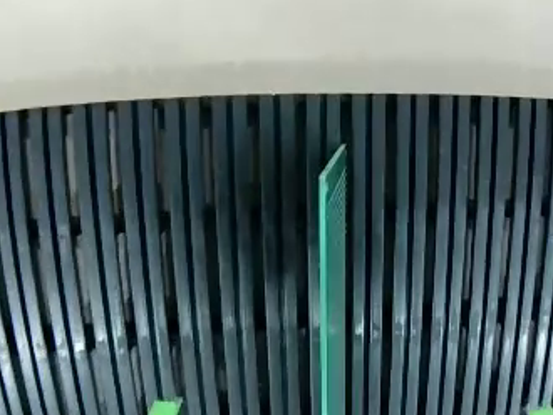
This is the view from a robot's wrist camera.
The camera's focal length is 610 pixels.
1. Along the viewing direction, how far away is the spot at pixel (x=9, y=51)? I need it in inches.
8.2 in
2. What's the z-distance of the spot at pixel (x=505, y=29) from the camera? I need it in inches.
8.7 in
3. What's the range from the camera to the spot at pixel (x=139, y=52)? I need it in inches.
8.4 in
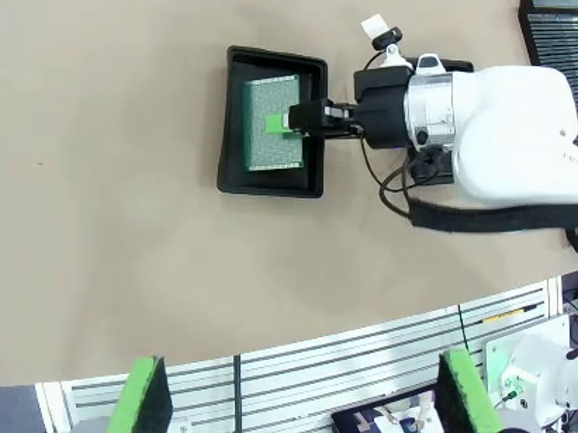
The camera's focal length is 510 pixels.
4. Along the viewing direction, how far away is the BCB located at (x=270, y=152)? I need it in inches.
26.0 in
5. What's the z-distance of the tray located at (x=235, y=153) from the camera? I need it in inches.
25.6 in
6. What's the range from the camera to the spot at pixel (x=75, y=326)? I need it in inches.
23.2 in
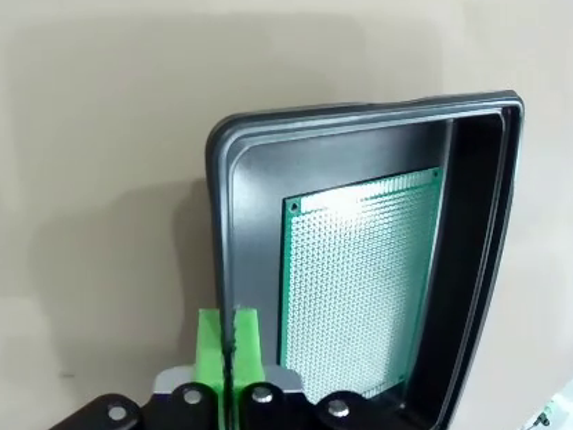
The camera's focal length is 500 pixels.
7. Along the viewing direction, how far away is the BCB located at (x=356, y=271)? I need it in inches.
7.4 in
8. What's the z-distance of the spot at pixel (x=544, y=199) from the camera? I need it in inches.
13.3 in
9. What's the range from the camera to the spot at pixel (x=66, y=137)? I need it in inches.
5.7 in
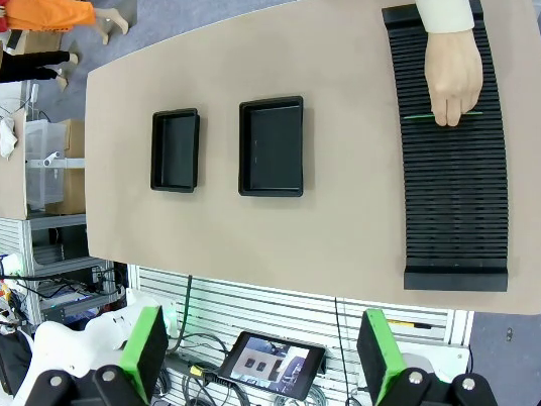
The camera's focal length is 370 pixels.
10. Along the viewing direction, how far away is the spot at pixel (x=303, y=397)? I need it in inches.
28.8 in
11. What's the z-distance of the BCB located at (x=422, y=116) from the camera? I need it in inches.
22.0 in
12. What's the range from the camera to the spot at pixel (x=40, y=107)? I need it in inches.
108.6 in
